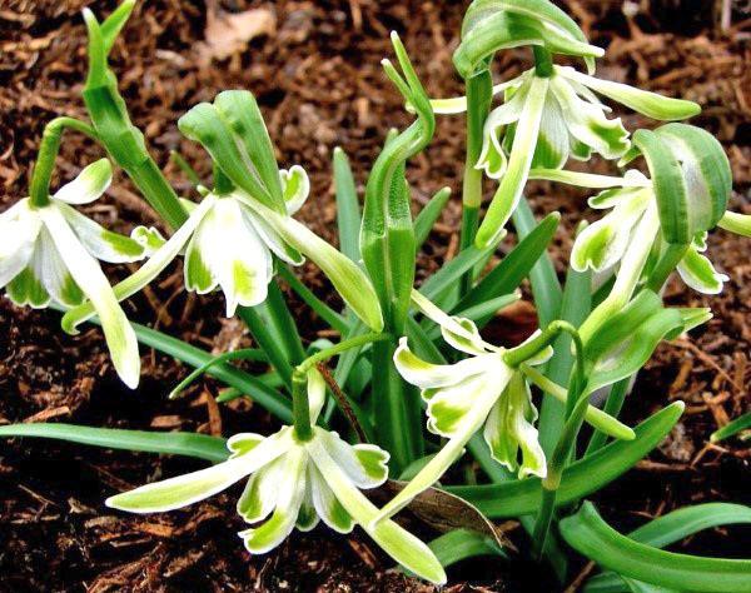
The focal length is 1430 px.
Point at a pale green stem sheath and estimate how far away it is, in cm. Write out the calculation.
Pixel: (473, 154)
Edge pixels: (463, 289), (481, 71)
Span in pixels = sqrt((481 - 463)**2 + (289 - 71)**2) = 219 px
Real span ~ 4.2 cm
Depth = focal length * real span / span in pixels = 1430 * 4.2 / 219 = 27.4 cm
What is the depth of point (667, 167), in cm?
23.3
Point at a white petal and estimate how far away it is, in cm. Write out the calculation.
Pixel: (97, 295)
Edge pixels: (49, 205), (138, 380)
Span in pixels = sqrt((138 - 49)**2 + (380 - 205)**2) = 196 px
Real span ~ 3.5 cm
Depth = focal length * real span / span in pixels = 1430 * 3.5 / 196 = 25.5 cm
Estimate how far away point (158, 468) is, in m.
0.34
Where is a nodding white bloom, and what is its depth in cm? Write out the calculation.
Pixel: (294, 489)
Edge pixels: (112, 497), (429, 549)
Span in pixels = sqrt((429 - 112)**2 + (549 - 497)**2) = 321 px
Real span ~ 5.8 cm
Depth = focal length * real span / span in pixels = 1430 * 5.8 / 321 = 25.8 cm
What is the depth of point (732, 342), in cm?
37.4
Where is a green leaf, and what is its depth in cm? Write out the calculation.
Pixel: (575, 472)
Edge pixels: (480, 509), (682, 409)
Span in pixels = sqrt((682 - 480)**2 + (509 - 409)**2) = 225 px
Real span ~ 4.5 cm
Depth = focal length * real span / span in pixels = 1430 * 4.5 / 225 = 28.6 cm
